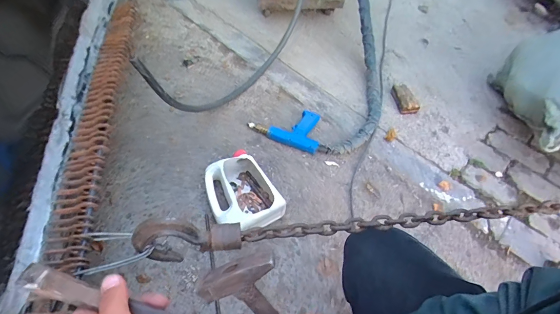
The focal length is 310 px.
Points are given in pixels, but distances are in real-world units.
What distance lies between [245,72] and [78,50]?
2.472 ft

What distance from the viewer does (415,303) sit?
0.478m

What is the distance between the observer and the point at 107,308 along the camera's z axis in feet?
0.843

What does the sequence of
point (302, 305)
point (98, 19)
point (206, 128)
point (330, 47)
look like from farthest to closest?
point (330, 47) > point (206, 128) > point (302, 305) > point (98, 19)

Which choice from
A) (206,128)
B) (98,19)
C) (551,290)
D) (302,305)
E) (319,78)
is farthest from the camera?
(319,78)

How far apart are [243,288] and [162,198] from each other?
0.627 meters

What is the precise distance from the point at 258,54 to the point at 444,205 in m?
0.914

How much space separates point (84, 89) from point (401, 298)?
0.623m

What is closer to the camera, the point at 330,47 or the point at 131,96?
the point at 131,96

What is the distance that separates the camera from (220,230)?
366 millimetres

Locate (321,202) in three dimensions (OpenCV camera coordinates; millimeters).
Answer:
(122, 134, 916)

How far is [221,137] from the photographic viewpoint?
1.040m

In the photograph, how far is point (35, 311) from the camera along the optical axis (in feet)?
1.036

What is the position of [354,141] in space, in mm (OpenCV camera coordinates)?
(247, -52, 1030)

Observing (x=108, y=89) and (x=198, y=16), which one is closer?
(x=108, y=89)

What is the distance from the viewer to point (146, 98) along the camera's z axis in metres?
1.138

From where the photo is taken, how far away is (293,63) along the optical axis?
1298 millimetres

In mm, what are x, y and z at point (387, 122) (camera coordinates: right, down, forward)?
(380, -121, 1105)

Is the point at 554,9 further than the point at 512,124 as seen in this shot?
Yes

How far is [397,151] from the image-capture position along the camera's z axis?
1042 millimetres

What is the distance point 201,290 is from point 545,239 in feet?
3.308

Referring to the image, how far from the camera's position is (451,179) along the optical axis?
0.988m

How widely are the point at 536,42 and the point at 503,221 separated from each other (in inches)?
22.28
